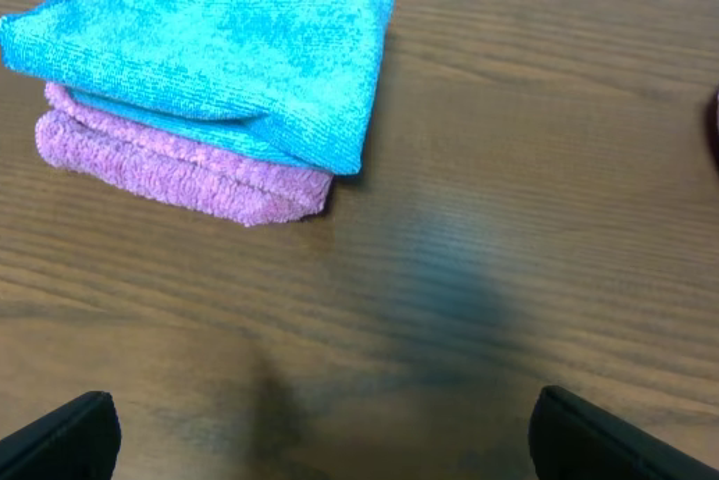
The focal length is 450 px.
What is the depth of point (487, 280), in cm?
20.6
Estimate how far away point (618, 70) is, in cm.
27.4
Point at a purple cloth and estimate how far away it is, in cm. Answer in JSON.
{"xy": [171, 169], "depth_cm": 21.5}
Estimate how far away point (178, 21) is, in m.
0.212
